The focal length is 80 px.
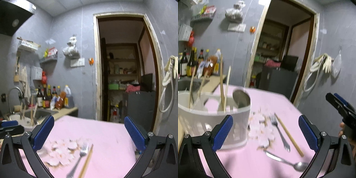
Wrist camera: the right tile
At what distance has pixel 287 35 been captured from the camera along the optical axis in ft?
6.031

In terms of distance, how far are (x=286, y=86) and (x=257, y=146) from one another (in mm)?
1300

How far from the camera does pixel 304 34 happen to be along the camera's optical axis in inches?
49.37

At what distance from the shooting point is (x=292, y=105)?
49.4 cm

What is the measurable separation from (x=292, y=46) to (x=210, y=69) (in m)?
1.723

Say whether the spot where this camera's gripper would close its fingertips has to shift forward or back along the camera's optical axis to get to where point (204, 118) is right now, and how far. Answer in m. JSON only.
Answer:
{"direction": "back", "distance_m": 0.023}

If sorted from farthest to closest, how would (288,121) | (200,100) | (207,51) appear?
(207,51) > (288,121) > (200,100)

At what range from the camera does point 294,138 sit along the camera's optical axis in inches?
9.83

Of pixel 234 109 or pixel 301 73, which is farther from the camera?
pixel 301 73

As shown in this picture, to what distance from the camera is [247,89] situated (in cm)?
55.9

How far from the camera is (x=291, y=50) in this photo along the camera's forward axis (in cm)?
171.1

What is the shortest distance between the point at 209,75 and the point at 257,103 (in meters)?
0.519

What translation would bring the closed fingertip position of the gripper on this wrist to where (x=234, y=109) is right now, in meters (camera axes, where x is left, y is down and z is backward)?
(0.074, 0.008, -0.059)

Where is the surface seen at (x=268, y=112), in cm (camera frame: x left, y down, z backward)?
(-1.0, 10.6, -37.5)

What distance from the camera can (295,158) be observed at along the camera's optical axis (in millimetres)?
171

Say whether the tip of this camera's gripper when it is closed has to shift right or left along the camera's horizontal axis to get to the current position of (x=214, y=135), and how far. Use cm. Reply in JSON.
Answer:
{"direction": "left", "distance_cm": 4.6}

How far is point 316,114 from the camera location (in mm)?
878

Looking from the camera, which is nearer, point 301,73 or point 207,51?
point 207,51

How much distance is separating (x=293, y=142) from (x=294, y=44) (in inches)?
74.76

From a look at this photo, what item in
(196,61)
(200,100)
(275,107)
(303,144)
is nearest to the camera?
(200,100)

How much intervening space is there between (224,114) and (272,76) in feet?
3.939

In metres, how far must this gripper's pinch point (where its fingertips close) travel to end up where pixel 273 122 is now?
0.210

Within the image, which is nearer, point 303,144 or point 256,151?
point 256,151

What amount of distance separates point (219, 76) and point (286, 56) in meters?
1.404

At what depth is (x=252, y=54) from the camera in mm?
781

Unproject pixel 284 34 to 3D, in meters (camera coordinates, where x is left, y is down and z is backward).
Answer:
(-0.463, -1.460, -1.884)

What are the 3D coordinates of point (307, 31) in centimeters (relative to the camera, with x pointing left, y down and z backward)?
(-75.5, -107.1, -115.3)
